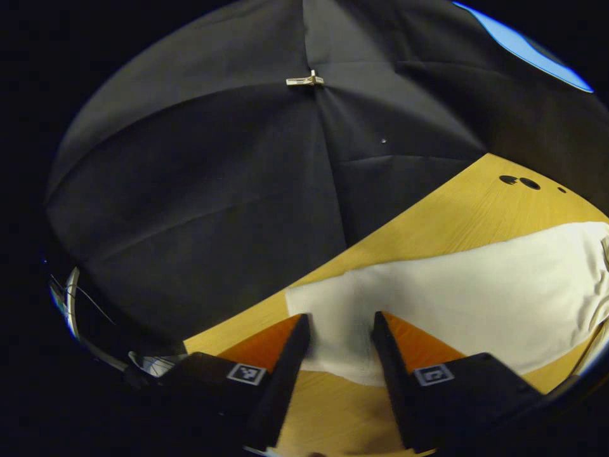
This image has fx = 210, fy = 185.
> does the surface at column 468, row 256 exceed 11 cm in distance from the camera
yes
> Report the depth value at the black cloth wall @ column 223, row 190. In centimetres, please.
46.2 cm
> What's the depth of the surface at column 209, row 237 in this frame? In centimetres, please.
49.6 cm
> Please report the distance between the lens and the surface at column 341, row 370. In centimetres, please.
10.8 cm
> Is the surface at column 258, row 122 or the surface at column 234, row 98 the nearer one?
the surface at column 234, row 98
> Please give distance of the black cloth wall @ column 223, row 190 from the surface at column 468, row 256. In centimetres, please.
49.4 cm
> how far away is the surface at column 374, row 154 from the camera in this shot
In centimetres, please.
49.3 cm
